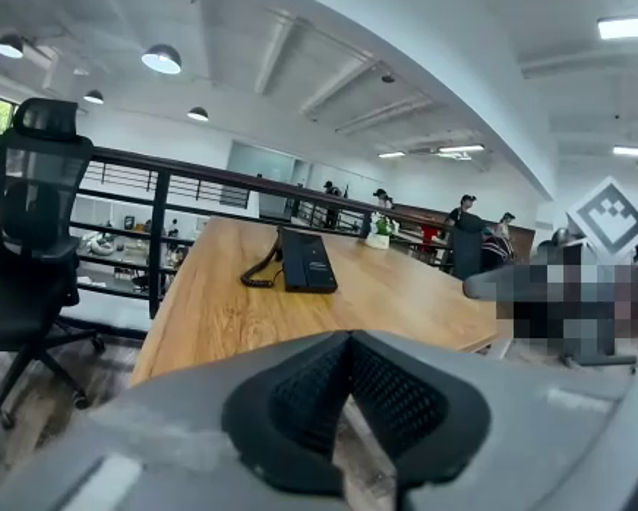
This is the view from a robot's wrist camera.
Q: Point to the telephone. It may not be in the frame, in which case answer "None".
A: (303, 261)
